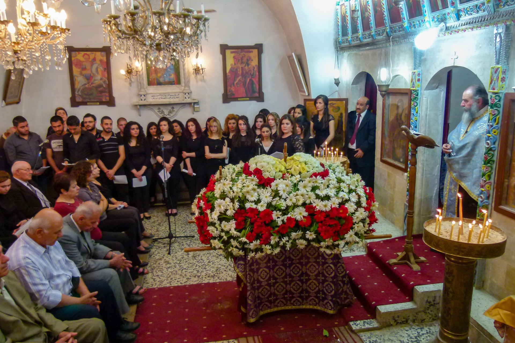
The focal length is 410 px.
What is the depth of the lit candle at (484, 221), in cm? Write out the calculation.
Edge pixels: (483, 209), (483, 230)
Physical span ≈ 14.5 cm
Apparent span = 230 − 209 = 21 px
Distance from the camera = focal length × physical span ÷ apparent span = 410 × 14.5 ÷ 21 = 283.1 cm
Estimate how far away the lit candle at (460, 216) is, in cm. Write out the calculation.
Edge pixels: (459, 193), (462, 234)
Physical span ≈ 30.2 cm
Apparent span = √((462 − 459)² + (234 − 193)²) = 41 px
Distance from the camera = focal length × physical span ÷ apparent span = 410 × 30.2 ÷ 41 = 302.0 cm
